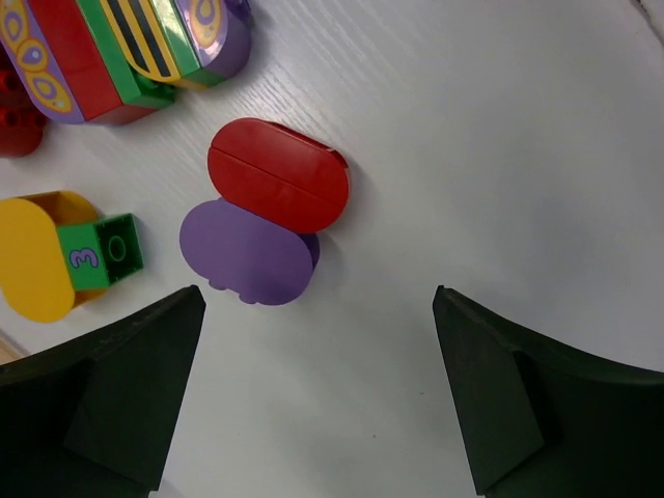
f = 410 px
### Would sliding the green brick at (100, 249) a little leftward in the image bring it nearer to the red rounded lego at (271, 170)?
No.

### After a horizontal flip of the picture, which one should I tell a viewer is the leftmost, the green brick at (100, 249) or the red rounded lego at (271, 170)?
The red rounded lego.

